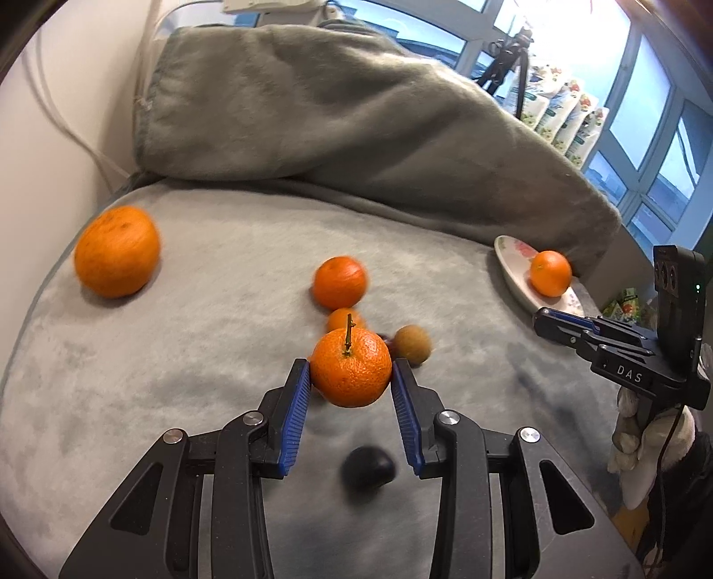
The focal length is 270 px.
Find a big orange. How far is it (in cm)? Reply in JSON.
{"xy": [352, 377], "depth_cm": 10.5}
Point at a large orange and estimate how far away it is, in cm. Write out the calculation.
Pixel: (340, 282)
Endpoints: (320, 304), (358, 262)
Size in pixels = √((358 - 320)² + (304 - 262)²) = 57 px
True size ≈ 4.1 cm
Depth = focal length × true size / size in pixels = 270 × 4.1 / 57 = 19.4 cm
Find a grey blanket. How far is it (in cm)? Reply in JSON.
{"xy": [372, 127], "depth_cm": 24.1}
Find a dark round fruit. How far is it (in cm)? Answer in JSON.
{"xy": [367, 469], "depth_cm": 11.4}
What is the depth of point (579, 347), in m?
0.150
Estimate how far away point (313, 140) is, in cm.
24.3
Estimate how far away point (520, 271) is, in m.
0.347
